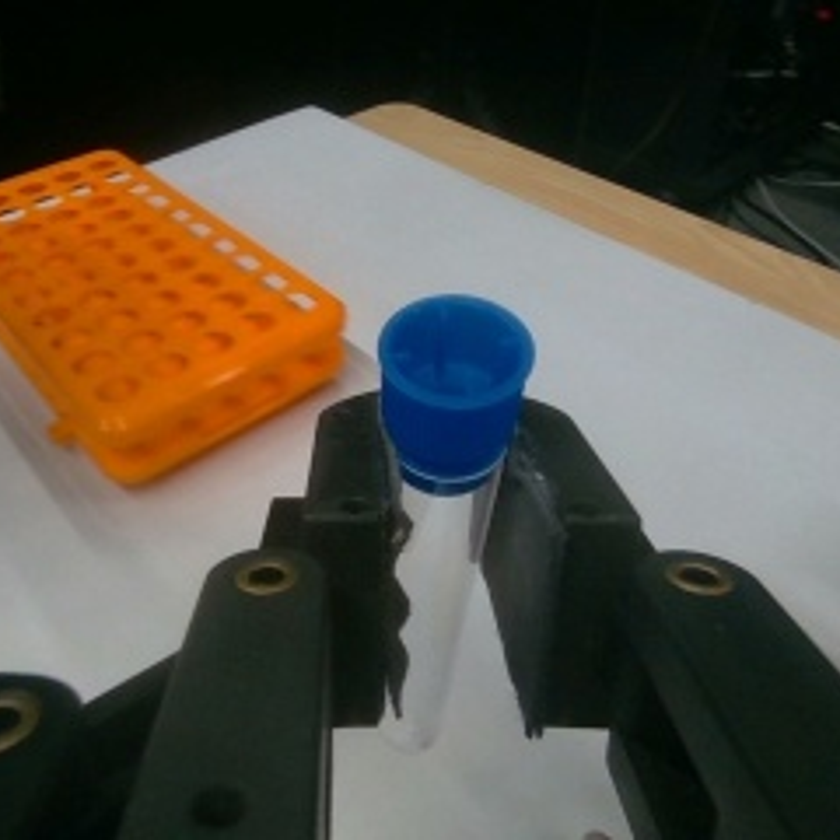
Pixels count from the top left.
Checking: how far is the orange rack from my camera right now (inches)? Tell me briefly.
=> 13.1 in, roughly.
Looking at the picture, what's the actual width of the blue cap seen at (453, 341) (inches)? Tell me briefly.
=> Probably around 0.5 in.
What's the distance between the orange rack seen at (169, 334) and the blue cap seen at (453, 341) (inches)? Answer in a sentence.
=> I get 11.0 in.
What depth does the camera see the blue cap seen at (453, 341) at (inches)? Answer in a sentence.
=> I'd estimate 2.8 in.
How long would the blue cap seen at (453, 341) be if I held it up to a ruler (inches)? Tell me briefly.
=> 0.7 in end to end.
